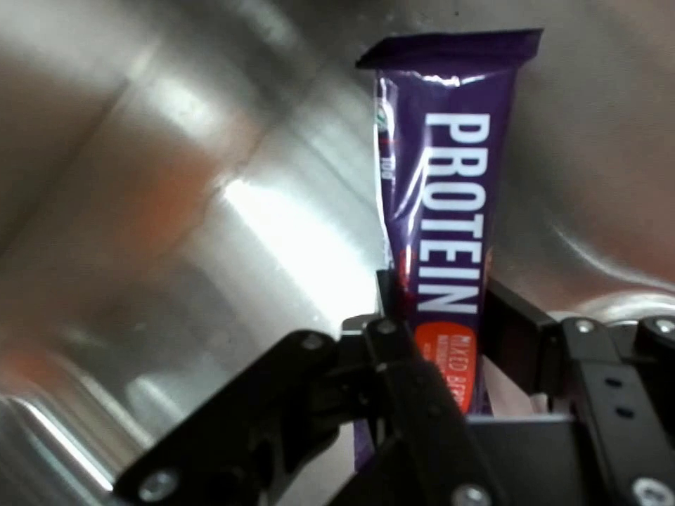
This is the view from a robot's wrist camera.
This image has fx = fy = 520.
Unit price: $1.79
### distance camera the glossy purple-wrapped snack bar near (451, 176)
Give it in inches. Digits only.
5.0

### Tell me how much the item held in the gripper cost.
The photo doesn't show what it cost, so I can't tell.

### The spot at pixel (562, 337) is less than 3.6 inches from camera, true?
no

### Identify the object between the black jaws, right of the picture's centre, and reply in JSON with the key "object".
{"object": "protein bar in a purple wrapper"}

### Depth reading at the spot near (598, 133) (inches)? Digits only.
6.2

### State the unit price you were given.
The unit price given is $1.79.

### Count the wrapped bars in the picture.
Just one

